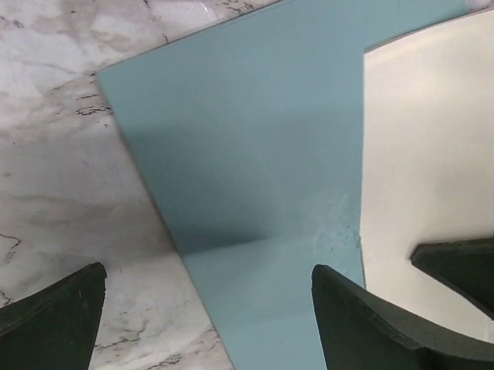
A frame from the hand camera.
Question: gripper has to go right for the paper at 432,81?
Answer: Yes

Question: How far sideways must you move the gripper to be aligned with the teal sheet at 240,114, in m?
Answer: Around 0.012 meters right.

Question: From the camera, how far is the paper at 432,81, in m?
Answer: Somewhere near 0.162 meters.

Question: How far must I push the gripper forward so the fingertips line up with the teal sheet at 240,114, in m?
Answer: Roughly 0.040 meters.

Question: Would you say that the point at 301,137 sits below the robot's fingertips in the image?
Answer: No.

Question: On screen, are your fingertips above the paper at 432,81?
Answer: No.

